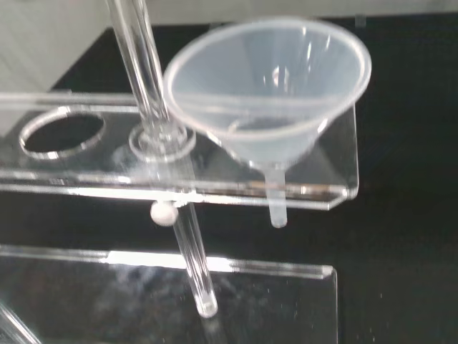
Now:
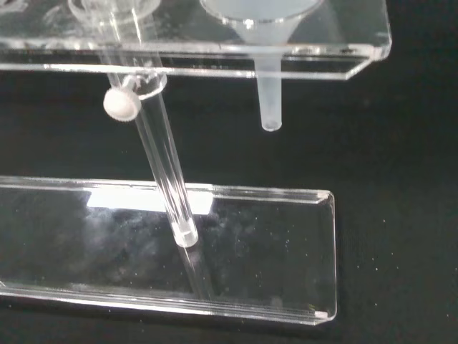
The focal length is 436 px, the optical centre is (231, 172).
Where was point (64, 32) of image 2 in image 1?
[127, 169]
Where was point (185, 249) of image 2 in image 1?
[206, 318]
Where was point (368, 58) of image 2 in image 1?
[343, 195]
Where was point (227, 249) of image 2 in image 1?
[243, 319]
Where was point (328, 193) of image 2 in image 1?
[331, 269]
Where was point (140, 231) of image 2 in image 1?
[167, 301]
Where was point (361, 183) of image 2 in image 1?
[360, 260]
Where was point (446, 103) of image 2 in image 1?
[437, 186]
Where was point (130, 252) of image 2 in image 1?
[159, 320]
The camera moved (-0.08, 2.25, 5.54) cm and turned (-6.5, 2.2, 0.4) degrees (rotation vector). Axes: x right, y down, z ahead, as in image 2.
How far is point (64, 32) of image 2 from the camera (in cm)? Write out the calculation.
In image 1: (127, 169)
Lens distortion: small
With the camera's turn undone = (127, 169) rotated by (6.5, -2.2, -0.4) degrees = (108, 120)
Shift in y = 120 - 32 = 88 px
Pixels from centre = 120 - 172 = -52 px
Depth = (focal length · move down - pixels from centre · move ahead) / shift = (436 · 2.25 - (-52) · 5.54) / 88 = (981 - (-288.08)) / 88 = 1269.08 / 88 = 14.4 cm
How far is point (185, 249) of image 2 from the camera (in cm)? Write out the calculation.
In image 1: (206, 318)
Lens distortion: small
With the camera's turn undone = (206, 318) rotated by (6.5, -2.2, -0.4) degrees = (191, 265)
Shift in y = 265 - 249 = 16 px
Pixels from centre = 265 - 172 = 93 px
Depth = (focal length · move down - pixels from centre · move ahead) / shift = (436 · 2.25 - 93 · 5.54) / 16 = (981 - 515.22) / 16 = 465.78 / 16 = 29.1 cm
